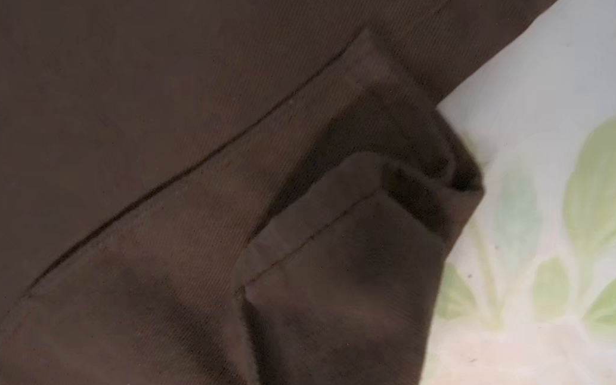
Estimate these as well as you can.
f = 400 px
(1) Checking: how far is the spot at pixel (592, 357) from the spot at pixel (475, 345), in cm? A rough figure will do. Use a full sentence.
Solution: The vector from the spot at pixel (592, 357) to the spot at pixel (475, 345) has a length of 5 cm.
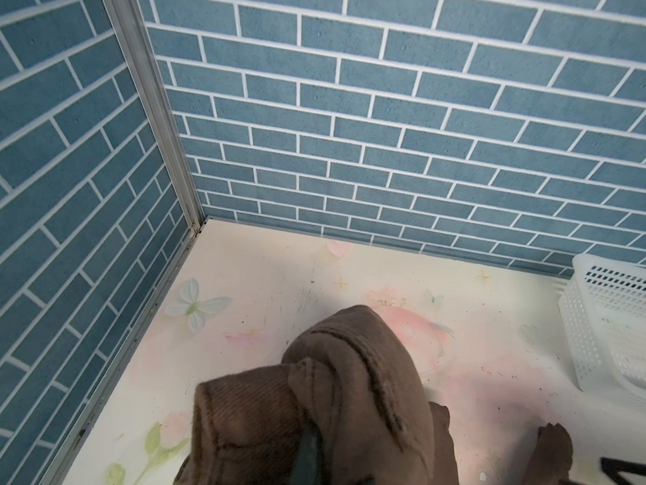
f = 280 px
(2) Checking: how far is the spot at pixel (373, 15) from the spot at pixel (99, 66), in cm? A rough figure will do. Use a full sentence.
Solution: The vector from the spot at pixel (373, 15) to the spot at pixel (99, 66) has a length of 38 cm.
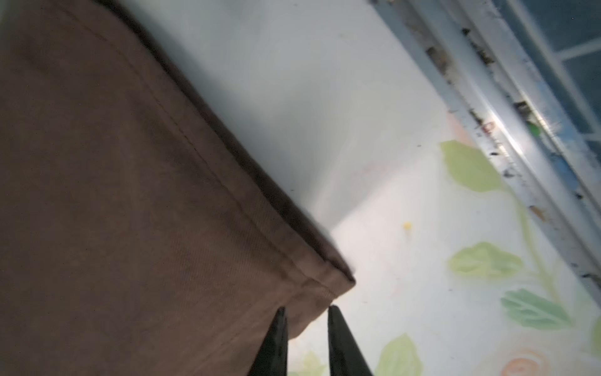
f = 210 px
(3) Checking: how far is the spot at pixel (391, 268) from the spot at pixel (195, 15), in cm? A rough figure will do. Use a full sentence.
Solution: The vector from the spot at pixel (391, 268) to the spot at pixel (195, 15) has a length of 17 cm.
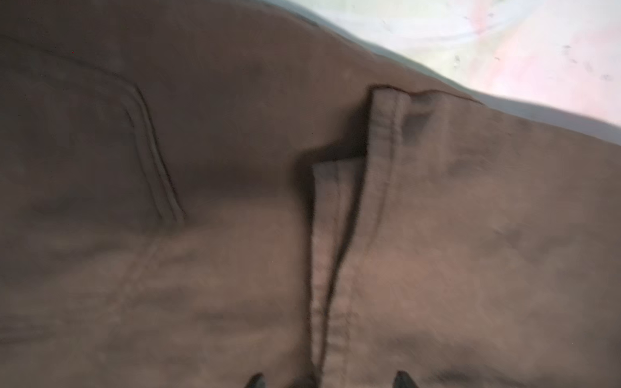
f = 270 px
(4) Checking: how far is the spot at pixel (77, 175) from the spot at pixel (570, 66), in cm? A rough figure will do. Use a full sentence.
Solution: The vector from the spot at pixel (77, 175) to the spot at pixel (570, 66) has a length of 35 cm.
